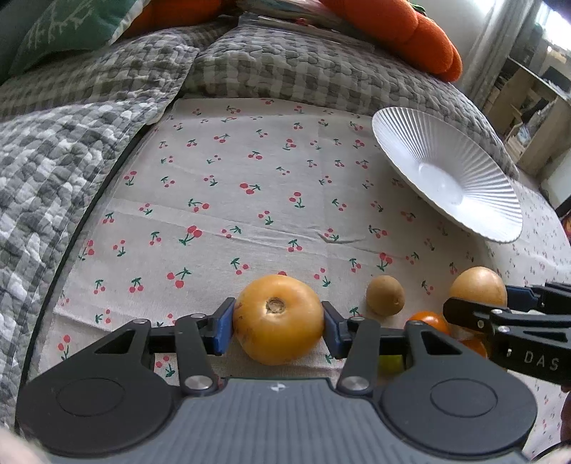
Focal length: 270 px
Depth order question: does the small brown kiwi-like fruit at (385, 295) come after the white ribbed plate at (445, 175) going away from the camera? No.
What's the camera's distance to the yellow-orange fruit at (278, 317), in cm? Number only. 12.9
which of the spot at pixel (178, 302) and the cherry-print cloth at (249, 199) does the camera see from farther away cherry-print cloth at (249, 199)
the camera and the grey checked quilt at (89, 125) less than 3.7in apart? No.
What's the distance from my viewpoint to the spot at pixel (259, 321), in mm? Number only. 128
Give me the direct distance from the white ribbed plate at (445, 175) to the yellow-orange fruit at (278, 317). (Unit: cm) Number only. 28.6
